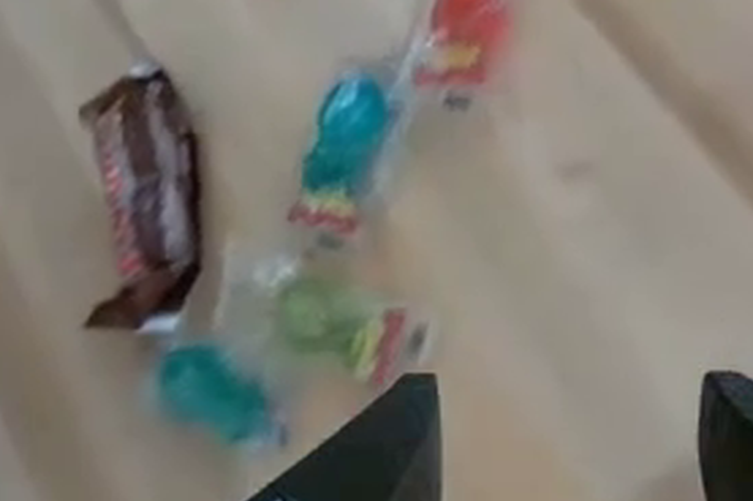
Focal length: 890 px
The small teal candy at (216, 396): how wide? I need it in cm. 2.2
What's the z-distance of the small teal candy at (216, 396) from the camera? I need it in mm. 285
